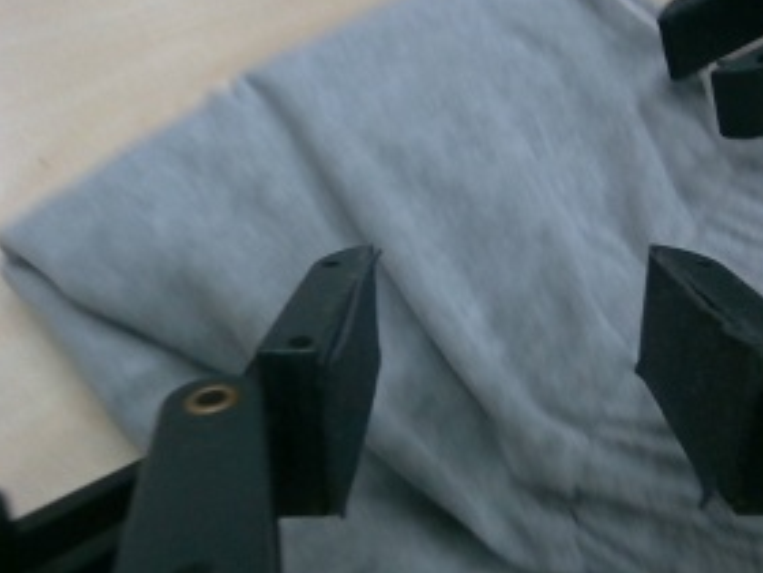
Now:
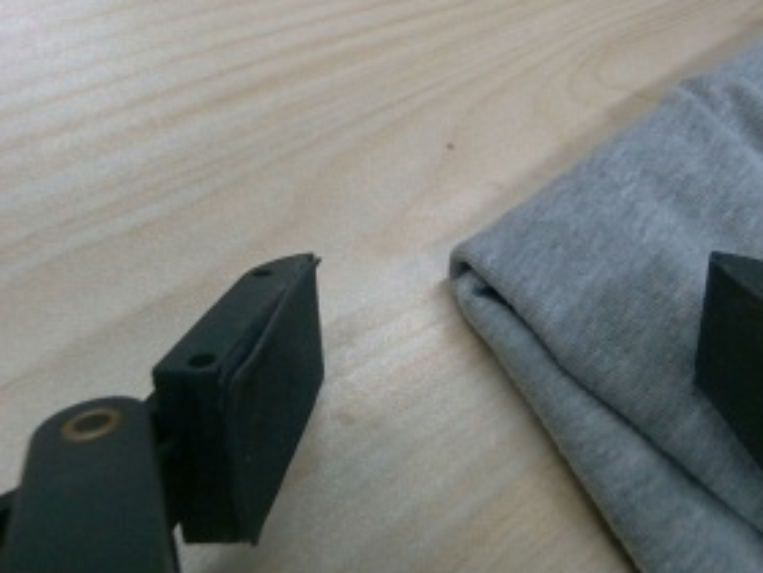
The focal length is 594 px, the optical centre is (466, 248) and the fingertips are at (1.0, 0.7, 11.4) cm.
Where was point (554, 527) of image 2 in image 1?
[78, 436]
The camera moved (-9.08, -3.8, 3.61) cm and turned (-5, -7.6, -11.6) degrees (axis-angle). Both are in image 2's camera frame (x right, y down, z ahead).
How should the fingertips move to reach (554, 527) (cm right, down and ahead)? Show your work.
Same point in image 1: (78, 436)
Lens distortion: small
Corrected for the turn = (78, 436) rotated by (5, 7.6, 11.6) degrees = (166, 303)
Parallax in x = 166 − 554 = -388 px
Pixels from centre = 166 − 466 = -300 px
Depth = (focal length × move right − pixels from centre × move ahead) / parallax = (594 × (-9.08) − (-300) × 3.61) / (-388) = (-5393.52 − (-1083)) / (-388) = -4310.52 / (-388) = 11.1 cm
Right of the camera = (x − centre x) × depth / focal length = (554 − 466) × 11.1 / 594 = 1.6 cm
Down from the camera = (y − centre y) × depth / focal length = (527 − 248) × 11.1 / 594 = 5.2 cm
Offset = (right, down, depth) − fingertips = (1.6, 5.2, 11.1) − (1.0, 0.7, 11.4) = (0.6, 4.5, -0.3) cm
Is that point where the fingertips would close? no
